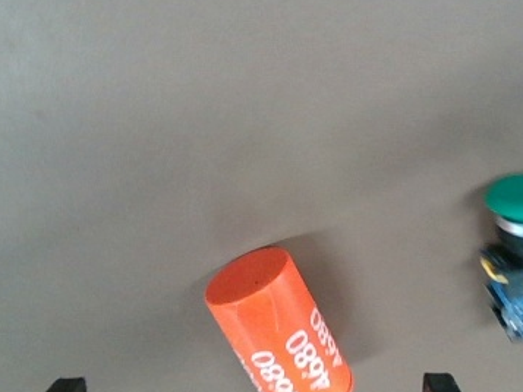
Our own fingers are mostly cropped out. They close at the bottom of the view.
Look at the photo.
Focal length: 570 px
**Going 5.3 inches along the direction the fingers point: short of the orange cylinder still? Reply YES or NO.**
NO

